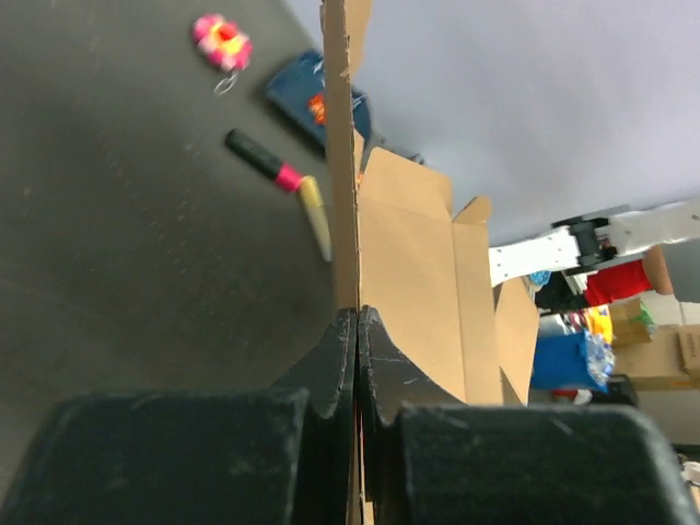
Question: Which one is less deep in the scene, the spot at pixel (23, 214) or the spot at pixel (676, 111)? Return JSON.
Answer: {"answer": "spot at pixel (23, 214)"}

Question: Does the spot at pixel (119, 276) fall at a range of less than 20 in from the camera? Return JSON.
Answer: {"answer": true}

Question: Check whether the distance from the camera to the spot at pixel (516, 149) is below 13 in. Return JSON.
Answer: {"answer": false}

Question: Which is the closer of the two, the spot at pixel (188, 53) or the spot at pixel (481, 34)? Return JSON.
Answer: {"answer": "spot at pixel (188, 53)"}

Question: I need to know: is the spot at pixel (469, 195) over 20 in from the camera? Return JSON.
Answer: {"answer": true}

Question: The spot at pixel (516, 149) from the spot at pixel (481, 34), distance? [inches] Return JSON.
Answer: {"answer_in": 8.5}

